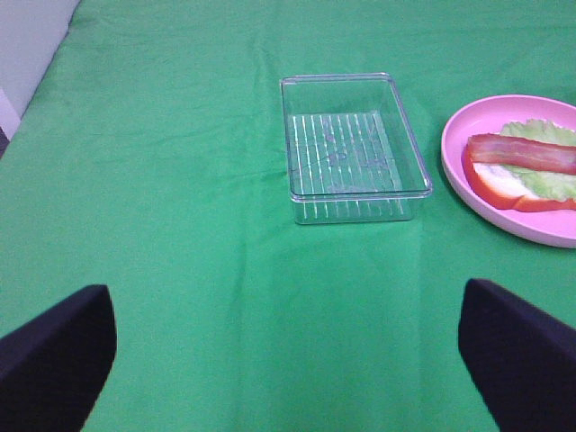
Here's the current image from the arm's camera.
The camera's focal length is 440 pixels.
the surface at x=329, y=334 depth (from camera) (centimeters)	37.0
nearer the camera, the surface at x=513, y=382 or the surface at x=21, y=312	surface at x=513, y=382
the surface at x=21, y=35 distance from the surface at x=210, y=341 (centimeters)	45.7
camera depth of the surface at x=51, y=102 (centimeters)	56.6
